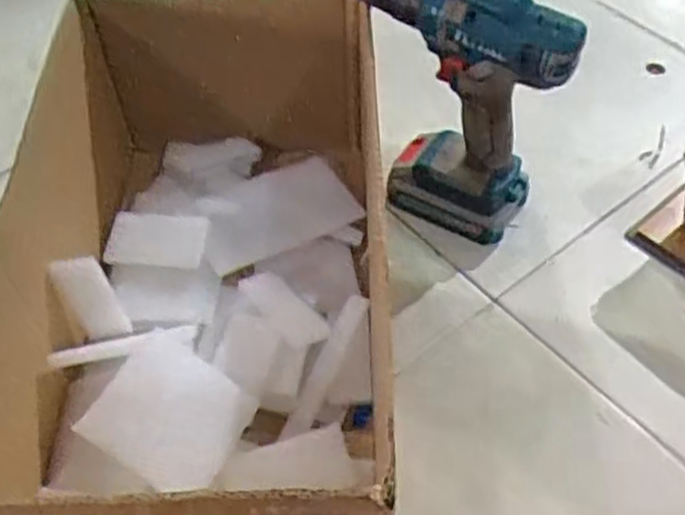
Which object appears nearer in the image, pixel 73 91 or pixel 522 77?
pixel 522 77

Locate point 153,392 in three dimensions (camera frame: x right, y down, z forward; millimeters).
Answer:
(-116, 83, 481)

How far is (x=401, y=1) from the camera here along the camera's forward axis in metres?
0.545

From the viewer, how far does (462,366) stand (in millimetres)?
581

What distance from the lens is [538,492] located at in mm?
515

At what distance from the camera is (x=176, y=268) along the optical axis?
578 millimetres

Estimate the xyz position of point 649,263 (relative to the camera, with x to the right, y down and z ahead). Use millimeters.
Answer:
(256, 5, 621)

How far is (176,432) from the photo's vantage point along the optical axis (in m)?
0.475

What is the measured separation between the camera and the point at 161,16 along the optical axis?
24.41 inches

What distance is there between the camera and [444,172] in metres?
0.638

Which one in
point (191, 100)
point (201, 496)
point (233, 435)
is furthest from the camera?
point (191, 100)

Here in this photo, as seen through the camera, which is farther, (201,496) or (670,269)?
(670,269)

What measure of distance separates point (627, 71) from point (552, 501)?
1.546ft

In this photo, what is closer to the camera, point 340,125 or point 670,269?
point 670,269

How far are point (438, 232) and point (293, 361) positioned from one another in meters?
0.196

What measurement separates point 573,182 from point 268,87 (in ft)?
0.944

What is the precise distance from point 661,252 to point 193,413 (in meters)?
0.401

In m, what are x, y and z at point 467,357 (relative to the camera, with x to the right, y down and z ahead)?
(0.097, 0.078, 0.588)

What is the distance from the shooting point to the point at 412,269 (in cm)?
63.8

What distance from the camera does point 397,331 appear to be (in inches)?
23.52

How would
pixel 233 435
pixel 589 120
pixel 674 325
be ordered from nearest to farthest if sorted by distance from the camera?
pixel 233 435, pixel 674 325, pixel 589 120

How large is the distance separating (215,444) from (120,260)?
7.03 inches

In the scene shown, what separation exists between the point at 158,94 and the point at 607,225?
0.406m
